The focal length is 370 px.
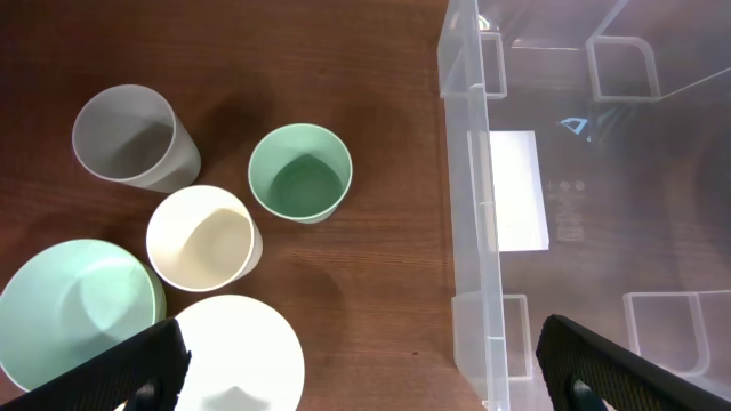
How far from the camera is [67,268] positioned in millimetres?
318

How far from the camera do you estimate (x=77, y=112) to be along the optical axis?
1.207 ft

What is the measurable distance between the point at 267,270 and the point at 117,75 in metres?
0.256

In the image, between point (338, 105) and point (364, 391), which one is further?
point (338, 105)

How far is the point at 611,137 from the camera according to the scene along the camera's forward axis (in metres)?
0.394

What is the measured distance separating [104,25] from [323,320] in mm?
384

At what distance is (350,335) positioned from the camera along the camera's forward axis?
34.1cm

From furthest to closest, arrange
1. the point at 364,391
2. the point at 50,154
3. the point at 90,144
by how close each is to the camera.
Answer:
the point at 50,154, the point at 364,391, the point at 90,144

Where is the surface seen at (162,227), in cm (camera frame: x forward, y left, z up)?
(28.1, 15.5, -1.6)

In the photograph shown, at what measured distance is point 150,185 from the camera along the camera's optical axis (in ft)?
0.994

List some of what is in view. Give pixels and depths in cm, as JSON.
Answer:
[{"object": "grey cup", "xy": [127, 137], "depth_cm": 32.7}, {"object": "green cup", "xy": [299, 175], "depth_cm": 36.5}, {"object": "white bowl", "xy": [234, 354], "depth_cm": 32.7}, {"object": "pale green bowl", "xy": [74, 314], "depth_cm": 32.5}, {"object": "cream cup", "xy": [203, 239], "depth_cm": 34.2}]

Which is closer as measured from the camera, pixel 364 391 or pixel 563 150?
pixel 364 391

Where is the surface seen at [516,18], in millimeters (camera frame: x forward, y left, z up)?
(383, -156, 196)

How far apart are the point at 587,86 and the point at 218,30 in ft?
1.334

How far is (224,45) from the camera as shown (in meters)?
0.393

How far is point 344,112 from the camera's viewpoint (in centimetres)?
38.6

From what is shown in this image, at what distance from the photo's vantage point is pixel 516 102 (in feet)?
1.299

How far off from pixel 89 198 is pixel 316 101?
0.784ft
